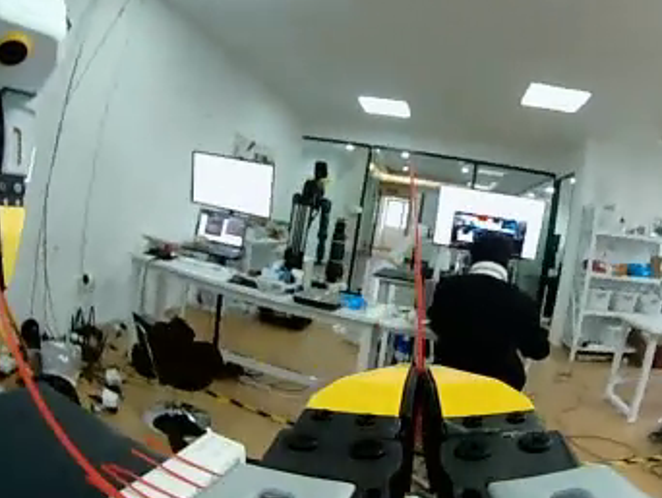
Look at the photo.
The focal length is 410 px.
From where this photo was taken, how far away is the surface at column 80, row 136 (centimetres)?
It's roughly 234.7 cm from the lens.
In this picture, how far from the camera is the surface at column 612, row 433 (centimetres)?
Maybe 207.3 cm.
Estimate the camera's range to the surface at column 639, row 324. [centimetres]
Depth: 232.2 cm.
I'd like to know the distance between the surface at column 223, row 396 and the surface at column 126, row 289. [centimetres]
About 140.6 cm.
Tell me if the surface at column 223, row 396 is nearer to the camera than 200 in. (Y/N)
Y.
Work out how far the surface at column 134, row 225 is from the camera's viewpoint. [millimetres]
The surface at column 134, row 225 sits about 3127 mm away.
